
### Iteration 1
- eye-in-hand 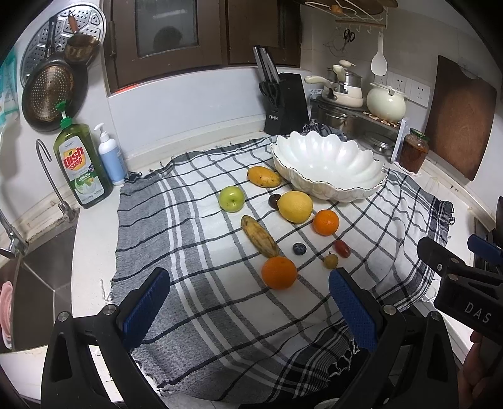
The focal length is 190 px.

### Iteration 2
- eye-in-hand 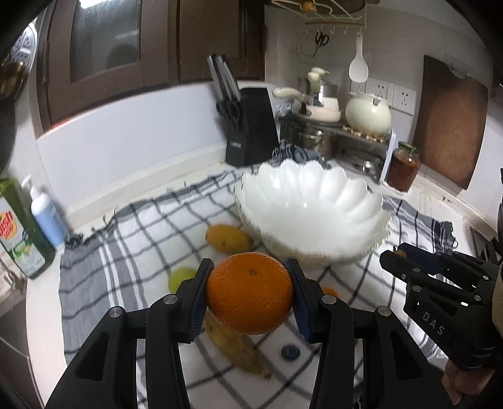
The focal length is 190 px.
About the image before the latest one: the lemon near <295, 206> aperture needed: 0.06 m.
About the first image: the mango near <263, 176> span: 0.08 m.
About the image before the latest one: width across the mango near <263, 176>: 0.05 m.
